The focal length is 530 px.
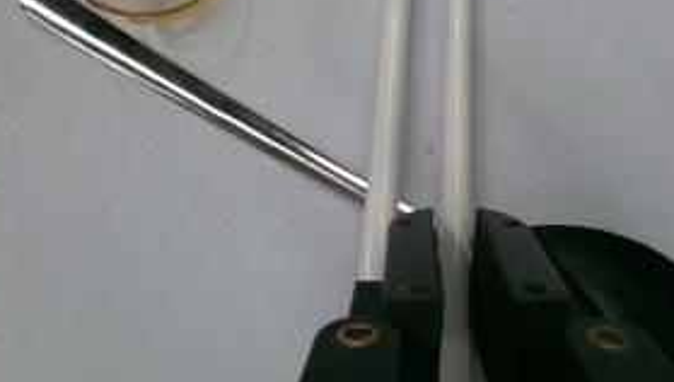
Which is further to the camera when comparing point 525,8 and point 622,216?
point 525,8

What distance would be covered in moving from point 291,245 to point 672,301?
0.247 feet

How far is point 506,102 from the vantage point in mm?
122

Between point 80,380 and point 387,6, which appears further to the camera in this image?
point 387,6

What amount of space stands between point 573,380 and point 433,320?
1.9 cm

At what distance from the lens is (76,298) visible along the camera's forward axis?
0.121 metres

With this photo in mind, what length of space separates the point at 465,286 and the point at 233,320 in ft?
0.168

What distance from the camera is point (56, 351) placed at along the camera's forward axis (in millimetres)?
117

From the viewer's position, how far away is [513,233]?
0.270 feet

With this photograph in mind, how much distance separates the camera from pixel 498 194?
11.0cm

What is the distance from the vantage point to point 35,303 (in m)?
0.122

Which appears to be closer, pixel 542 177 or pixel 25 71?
pixel 542 177

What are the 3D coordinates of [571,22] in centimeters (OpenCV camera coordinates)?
(5.9, -4.2, 12.7)

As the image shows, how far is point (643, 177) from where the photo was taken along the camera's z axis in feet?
0.361

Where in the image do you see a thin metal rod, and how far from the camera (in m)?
(189, 93), 0.135 m

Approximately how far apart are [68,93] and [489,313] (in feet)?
0.388

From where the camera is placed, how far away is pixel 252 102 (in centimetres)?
13.2

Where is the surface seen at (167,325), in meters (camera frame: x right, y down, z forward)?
(-0.035, 0.029, 0.115)
